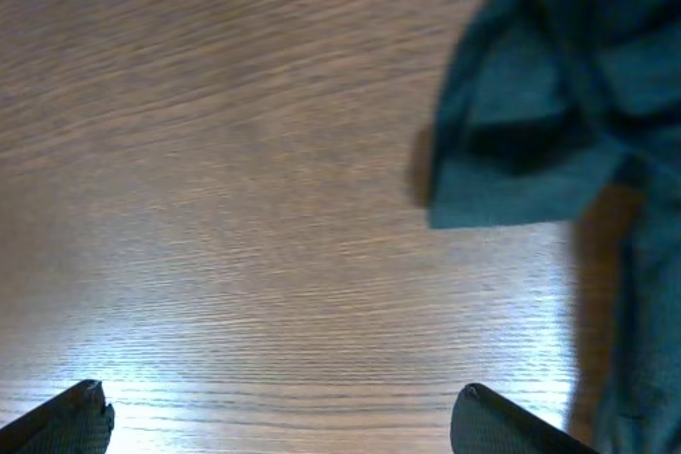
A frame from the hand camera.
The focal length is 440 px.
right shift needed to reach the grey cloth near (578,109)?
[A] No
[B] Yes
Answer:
[B]
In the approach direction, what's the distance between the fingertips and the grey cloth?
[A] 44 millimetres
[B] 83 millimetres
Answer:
[B]
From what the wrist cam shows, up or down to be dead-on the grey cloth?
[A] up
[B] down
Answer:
[A]
